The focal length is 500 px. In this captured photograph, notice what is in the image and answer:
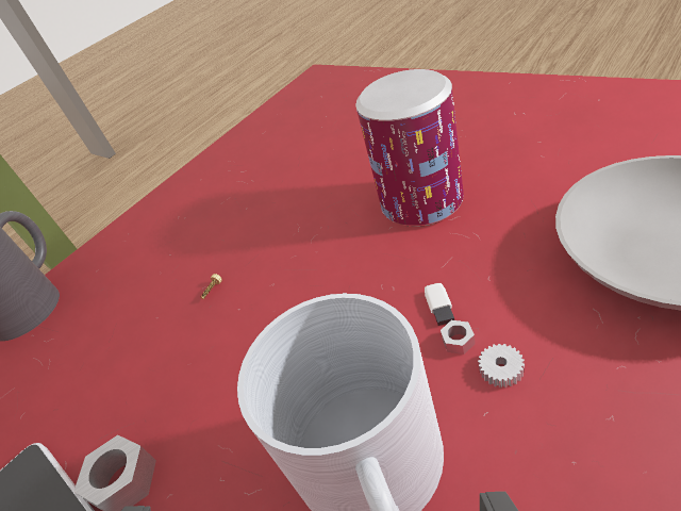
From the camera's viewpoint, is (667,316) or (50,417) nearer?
(667,316)

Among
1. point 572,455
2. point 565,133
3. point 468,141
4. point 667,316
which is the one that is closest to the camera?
point 572,455

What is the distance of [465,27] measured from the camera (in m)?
2.611

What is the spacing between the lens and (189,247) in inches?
19.58

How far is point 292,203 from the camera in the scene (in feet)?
1.666

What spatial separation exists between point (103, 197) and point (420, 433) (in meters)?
2.309

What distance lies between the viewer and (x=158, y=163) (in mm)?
2354

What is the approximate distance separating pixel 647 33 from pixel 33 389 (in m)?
2.486

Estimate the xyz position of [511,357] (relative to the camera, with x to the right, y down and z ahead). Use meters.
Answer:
(0.106, 0.063, 0.312)

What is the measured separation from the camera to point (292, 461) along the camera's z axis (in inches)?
8.52

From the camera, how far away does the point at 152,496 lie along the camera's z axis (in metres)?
0.313

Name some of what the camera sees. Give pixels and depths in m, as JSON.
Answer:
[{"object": "gear", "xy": [501, 373], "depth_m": 0.306}, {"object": "bolt", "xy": [214, 281], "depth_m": 0.440}, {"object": "bowl", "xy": [628, 228], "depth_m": 0.369}, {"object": "plug", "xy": [438, 303], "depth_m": 0.358}, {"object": "mug", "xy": [338, 398], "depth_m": 0.326}, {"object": "nut", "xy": [459, 344], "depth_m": 0.326}]

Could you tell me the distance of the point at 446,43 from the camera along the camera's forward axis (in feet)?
8.286

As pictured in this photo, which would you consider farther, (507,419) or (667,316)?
(667,316)

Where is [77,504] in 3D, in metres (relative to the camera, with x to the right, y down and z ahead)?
(-0.163, 0.154, 0.313)

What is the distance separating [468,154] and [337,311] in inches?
11.15

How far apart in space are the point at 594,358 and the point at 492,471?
9.6cm

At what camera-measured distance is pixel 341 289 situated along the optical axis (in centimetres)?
40.3
